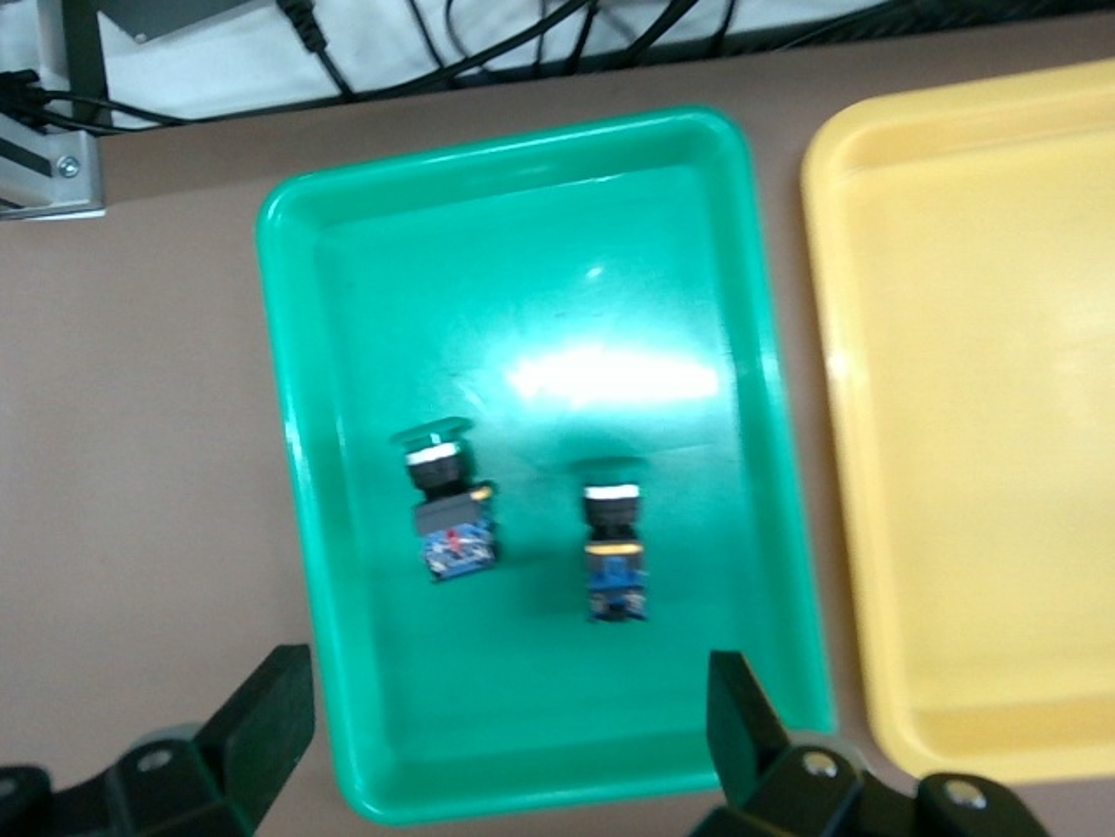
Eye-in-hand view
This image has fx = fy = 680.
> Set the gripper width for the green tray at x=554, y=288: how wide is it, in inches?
Roughly 9.8 in.
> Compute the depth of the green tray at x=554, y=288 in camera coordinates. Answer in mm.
Roughly 358 mm.
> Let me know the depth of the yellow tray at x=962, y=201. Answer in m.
Roughly 0.344 m.
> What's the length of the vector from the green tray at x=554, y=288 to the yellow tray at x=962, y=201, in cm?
Roughly 21.5 cm.
